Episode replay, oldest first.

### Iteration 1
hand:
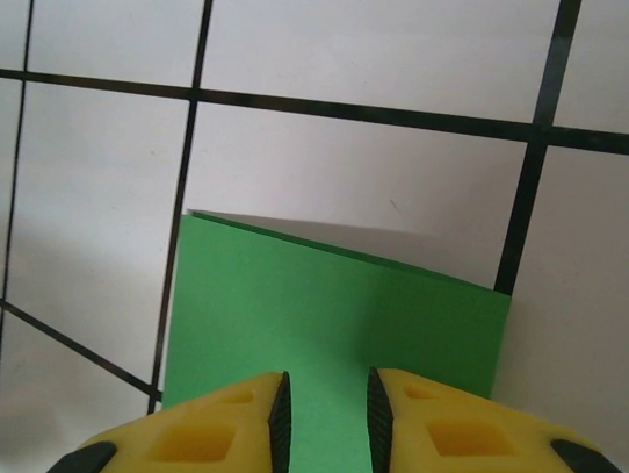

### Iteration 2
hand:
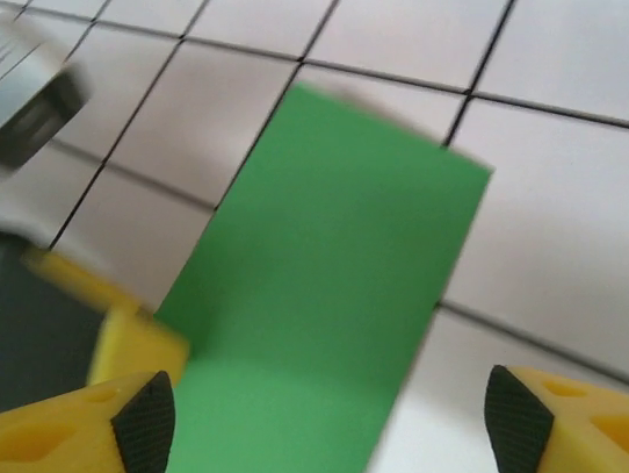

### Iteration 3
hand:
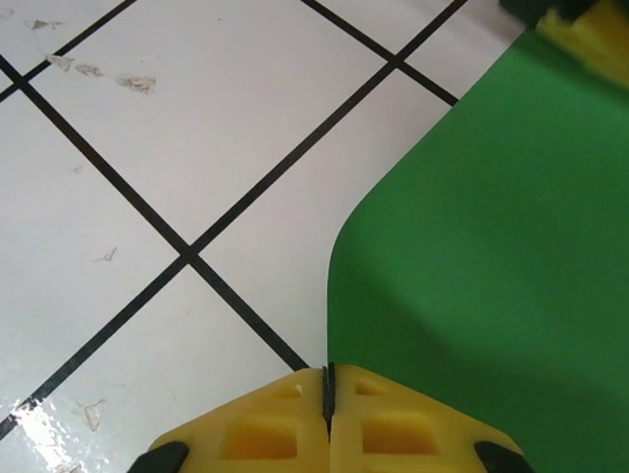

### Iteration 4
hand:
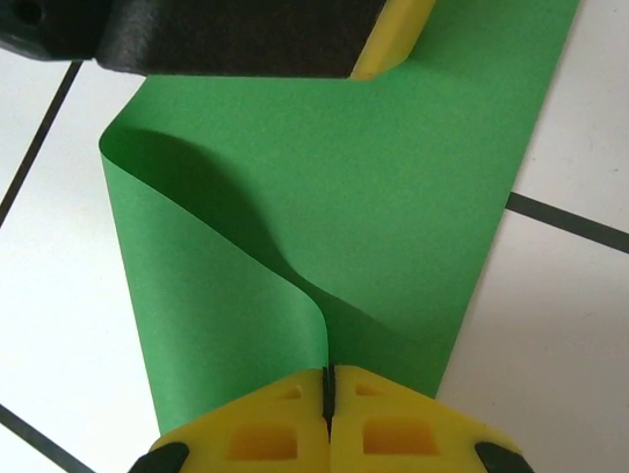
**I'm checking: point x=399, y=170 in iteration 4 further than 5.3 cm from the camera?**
yes

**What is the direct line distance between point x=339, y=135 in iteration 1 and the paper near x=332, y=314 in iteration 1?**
approx. 4.6 cm

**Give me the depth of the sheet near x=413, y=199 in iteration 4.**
approx. 10.4 cm

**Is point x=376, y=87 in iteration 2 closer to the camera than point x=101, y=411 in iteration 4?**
no

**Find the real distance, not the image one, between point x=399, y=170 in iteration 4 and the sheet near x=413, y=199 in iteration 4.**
approx. 0.8 cm

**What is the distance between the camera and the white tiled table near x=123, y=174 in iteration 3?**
approx. 15.7 cm

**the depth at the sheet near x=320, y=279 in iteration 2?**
approx. 21.2 cm

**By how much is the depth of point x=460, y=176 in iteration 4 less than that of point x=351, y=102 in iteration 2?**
13.9 cm

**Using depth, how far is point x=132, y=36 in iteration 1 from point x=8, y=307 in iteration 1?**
approx. 13.3 cm

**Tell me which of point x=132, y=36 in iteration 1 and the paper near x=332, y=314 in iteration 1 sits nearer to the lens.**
the paper near x=332, y=314 in iteration 1

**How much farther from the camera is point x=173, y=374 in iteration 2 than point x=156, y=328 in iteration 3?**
2.4 cm

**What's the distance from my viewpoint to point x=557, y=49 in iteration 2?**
approx. 21.1 cm

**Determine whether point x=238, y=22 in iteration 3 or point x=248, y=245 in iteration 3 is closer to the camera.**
point x=248, y=245 in iteration 3

